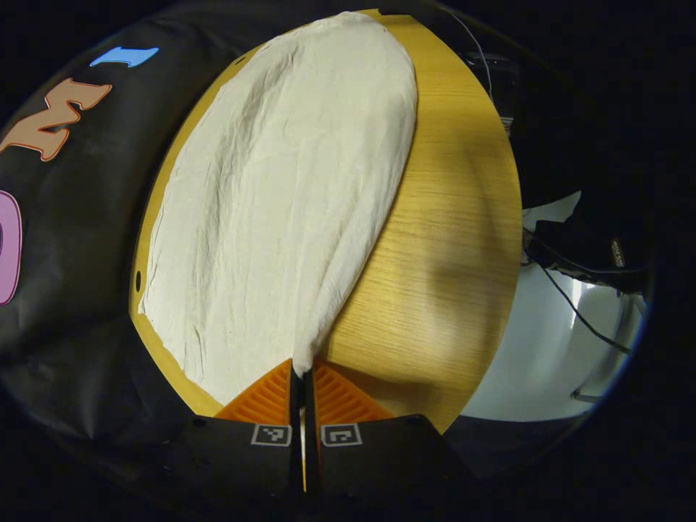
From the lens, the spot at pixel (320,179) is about 140 millimetres away.
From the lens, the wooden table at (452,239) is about 106 millimetres away.
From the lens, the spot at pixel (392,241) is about 120 millimetres away.
